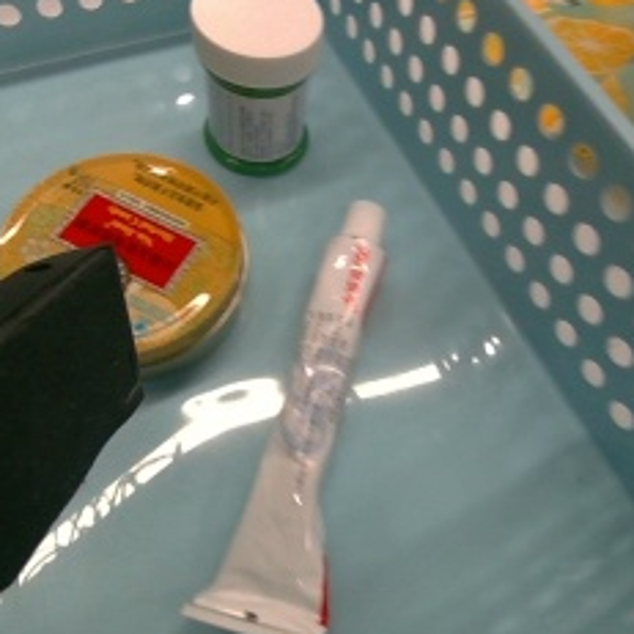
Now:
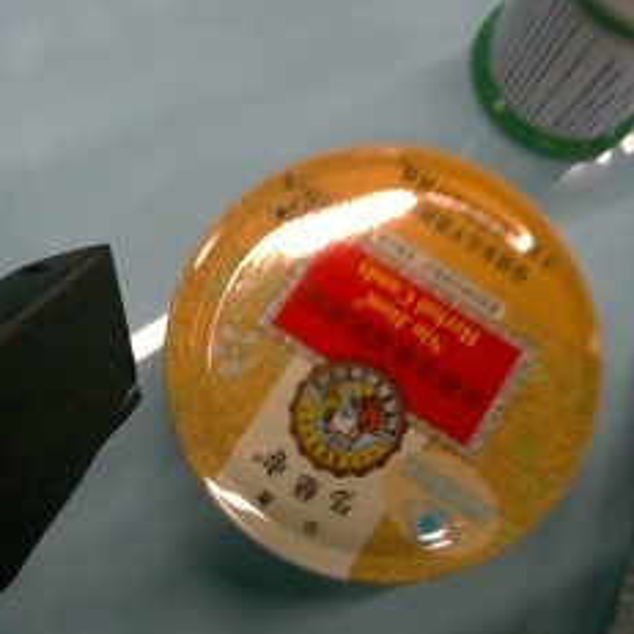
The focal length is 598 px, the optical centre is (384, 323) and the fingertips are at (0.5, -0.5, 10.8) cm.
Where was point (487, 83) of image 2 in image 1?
[216, 148]
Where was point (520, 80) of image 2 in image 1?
[217, 131]
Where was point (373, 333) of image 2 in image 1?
[115, 238]
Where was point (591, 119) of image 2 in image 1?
[258, 146]
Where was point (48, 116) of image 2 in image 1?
out of view
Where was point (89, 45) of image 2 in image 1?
out of view
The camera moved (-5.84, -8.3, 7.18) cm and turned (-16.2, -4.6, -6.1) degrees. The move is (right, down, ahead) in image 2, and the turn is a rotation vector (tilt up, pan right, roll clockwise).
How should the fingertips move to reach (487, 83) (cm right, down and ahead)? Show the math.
In image 1: (216, 148)
Lens distortion: small
With the camera's turn undone = (216, 148) rotated by (16.2, 4.6, 6.1) degrees = (279, -70)
Parallax in x = 279 - 487 = -208 px
Pixels from centre = 279 - 384 = -105 px
Depth = (focal length × move right - pixels from centre × move ahead) / parallax = (598 × (-5.84) - (-105) × 7.18) / (-208) = (-3492.32 - (-753.9)) / (-208) = -2738.42 / (-208) = 13.2 cm
Right of the camera = (x - centre x) × depth / focal length = (487 - 384) × 13.2 / 598 = 2.3 cm
Down from the camera = (y - centre y) × depth / focal length = (83 - 323) × 13.2 / 598 = -5.3 cm
Offset = (right, down, depth) - fingertips = (2.3, -5.3, 13.2) - (0.5, -0.5, 10.8) = (1.8, -4.8, 2.4) cm
Between the fingers? no
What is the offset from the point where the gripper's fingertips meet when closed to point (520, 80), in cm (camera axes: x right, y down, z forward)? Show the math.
In image 1: (217, 131)
Lens distortion: small
With the camera's turn undone = (217, 131) rotated by (16.2, 4.6, 6.1) degrees = (281, -91)
Parallax in x = 281 - 520 = -239 px
Pixels from centre = 281 - 384 = -103 px
Depth = (focal length × move right - pixels from centre × move ahead) / parallax = (598 × (-5.84) - (-103) × 7.18) / (-239) = (-3492.32 - (-739.54)) / (-239) = -2752.78 / (-239) = 11.5 cm
Right of the camera = (x - centre x) × depth / focal length = (520 - 384) × 11.5 / 598 = 2.6 cm
Down from the camera = (y - centre y) × depth / focal length = (80 - 323) × 11.5 / 598 = -4.7 cm
Offset = (right, down, depth) - fingertips = (2.6, -4.7, 11.5) - (0.5, -0.5, 10.8) = (2.1, -4.2, 0.7) cm
Between the fingers? no
